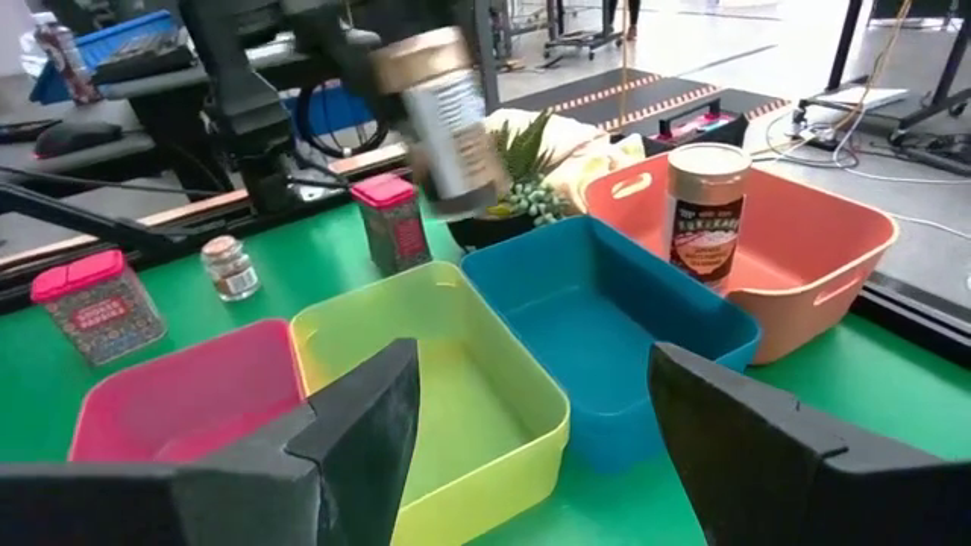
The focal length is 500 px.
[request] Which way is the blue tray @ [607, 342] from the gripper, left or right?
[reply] Right.
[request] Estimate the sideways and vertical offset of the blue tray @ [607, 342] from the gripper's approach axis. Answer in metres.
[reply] Right by 0.08 m, then down by 0.13 m.
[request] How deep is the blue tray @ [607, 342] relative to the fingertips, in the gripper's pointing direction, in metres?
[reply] 0.25 m.
